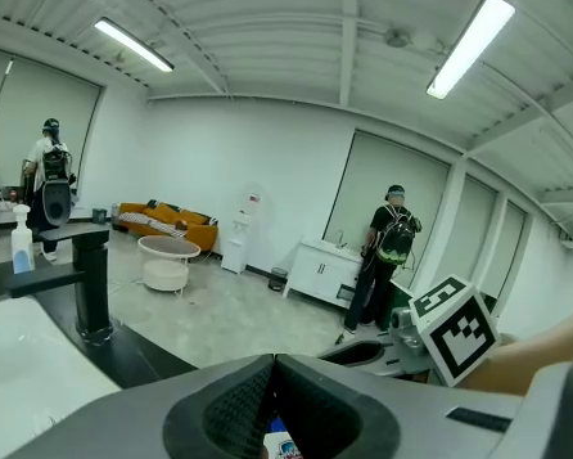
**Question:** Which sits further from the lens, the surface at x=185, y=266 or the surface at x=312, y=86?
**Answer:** The surface at x=312, y=86.

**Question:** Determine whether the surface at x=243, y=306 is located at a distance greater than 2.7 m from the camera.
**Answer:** no

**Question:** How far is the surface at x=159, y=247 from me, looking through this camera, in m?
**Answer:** I'd estimate 1.77 m.

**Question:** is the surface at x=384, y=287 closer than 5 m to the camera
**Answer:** yes

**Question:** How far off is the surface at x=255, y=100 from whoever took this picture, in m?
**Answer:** About 3.18 m.

